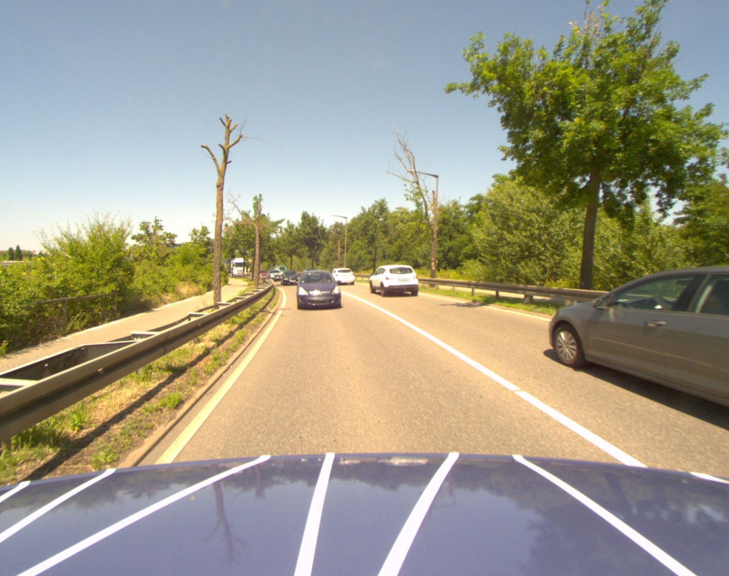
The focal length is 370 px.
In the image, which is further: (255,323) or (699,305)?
(255,323)

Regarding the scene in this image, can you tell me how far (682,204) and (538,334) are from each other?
453 centimetres

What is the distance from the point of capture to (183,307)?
13.7 metres

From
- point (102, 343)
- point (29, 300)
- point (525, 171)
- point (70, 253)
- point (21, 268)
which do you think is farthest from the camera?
point (525, 171)

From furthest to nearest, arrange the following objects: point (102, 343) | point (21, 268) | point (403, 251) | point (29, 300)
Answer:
1. point (403, 251)
2. point (21, 268)
3. point (102, 343)
4. point (29, 300)

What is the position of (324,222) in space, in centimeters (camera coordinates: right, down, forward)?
(-652, -1031, 5638)

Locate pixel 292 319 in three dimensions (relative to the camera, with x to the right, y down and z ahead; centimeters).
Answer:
(-249, 103, 1209)

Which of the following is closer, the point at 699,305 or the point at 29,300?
the point at 699,305

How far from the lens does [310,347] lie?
758 centimetres

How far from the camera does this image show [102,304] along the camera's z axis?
9.13 metres

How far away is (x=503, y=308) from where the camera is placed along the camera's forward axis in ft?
42.1

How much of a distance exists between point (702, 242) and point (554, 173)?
11.7 meters

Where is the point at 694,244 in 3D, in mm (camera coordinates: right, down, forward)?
(14838, -2040, 18090)

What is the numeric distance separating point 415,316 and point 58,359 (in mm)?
9259

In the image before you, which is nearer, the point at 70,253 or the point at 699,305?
the point at 699,305

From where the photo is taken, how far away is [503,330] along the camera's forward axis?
370 inches

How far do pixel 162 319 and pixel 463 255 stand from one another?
35.5 m

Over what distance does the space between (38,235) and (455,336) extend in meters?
10.6

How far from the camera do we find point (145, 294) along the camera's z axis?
40.8 ft

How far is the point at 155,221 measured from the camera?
1342 inches

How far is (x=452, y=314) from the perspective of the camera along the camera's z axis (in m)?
12.2

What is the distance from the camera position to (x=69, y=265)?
766cm

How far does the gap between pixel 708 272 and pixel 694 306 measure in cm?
1799
